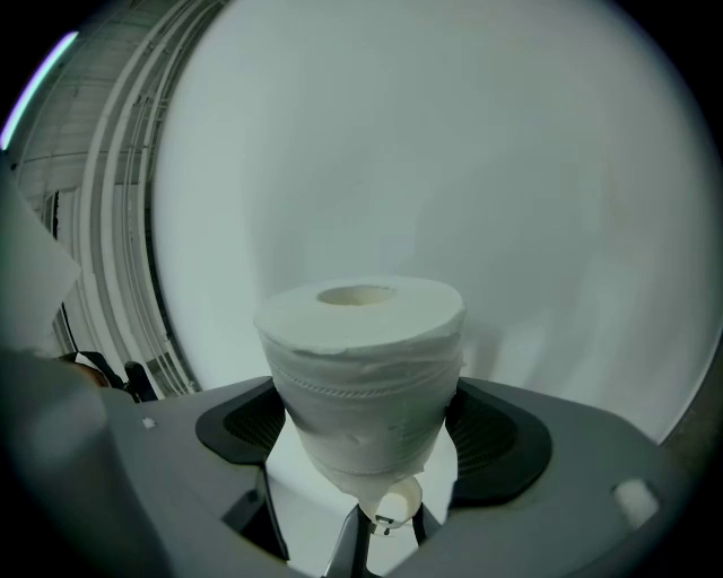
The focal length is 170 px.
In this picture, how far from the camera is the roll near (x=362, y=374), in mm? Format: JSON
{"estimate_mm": 57}

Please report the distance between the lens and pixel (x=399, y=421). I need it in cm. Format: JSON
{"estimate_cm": 6.4}

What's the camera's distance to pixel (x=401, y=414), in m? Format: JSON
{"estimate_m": 0.063}

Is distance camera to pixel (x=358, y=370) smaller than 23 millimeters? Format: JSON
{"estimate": false}

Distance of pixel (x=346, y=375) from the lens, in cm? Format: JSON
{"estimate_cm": 5.7}

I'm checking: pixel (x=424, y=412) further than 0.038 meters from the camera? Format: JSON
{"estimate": true}

